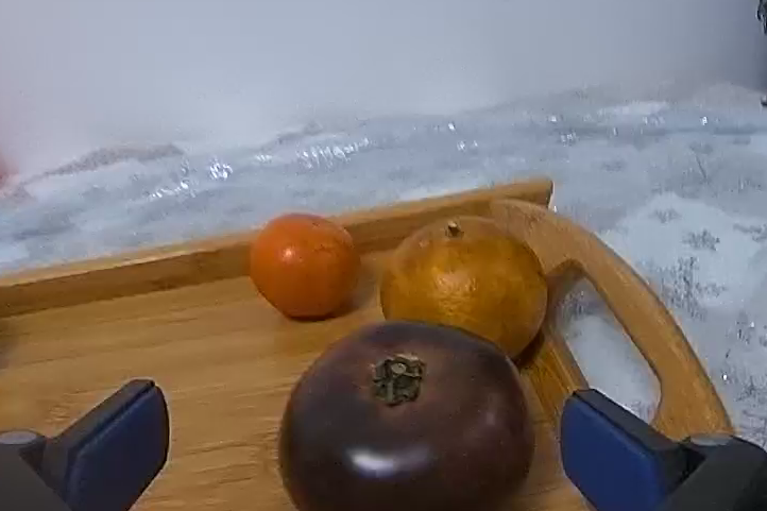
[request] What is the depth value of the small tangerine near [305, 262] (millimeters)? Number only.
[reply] 288
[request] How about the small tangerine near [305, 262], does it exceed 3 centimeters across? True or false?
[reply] true
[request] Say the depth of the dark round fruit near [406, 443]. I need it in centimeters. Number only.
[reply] 17.4
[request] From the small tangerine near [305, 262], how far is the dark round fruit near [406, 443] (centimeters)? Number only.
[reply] 12.3
